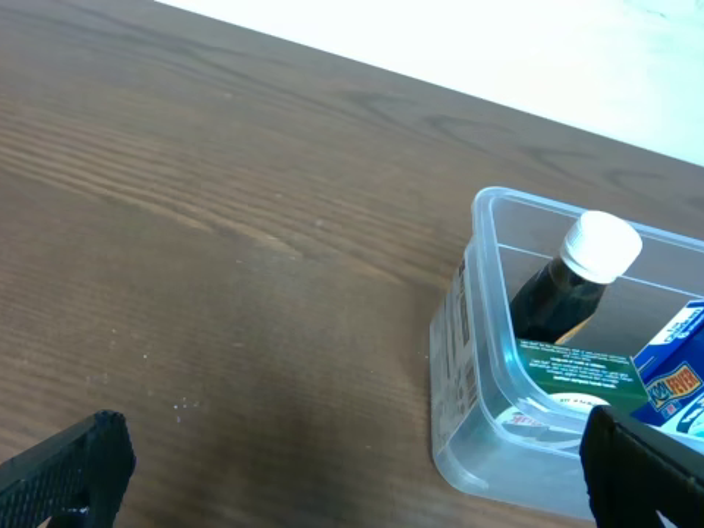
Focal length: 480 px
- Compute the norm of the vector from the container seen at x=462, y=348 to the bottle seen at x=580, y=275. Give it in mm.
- Around 63 millimeters, point to point.
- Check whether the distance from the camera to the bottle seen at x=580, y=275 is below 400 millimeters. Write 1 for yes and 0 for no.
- 1
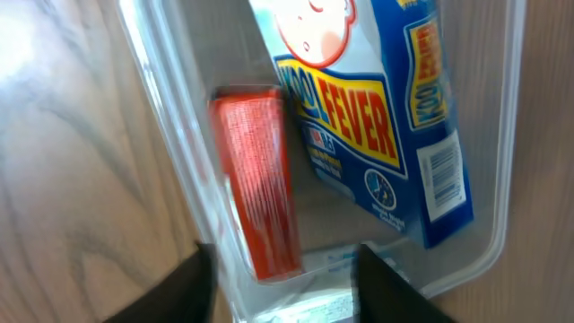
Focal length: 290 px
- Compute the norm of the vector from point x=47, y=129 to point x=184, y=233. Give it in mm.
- Around 103 millimeters, point to point.
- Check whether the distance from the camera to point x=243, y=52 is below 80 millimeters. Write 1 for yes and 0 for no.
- 0
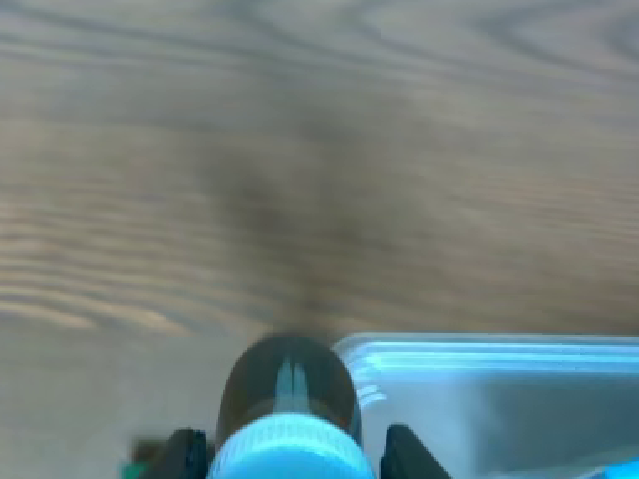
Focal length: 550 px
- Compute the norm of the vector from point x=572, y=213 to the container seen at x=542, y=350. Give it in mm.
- Around 99 millimeters, point to point.
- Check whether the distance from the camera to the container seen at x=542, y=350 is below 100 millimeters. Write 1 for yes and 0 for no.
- 0
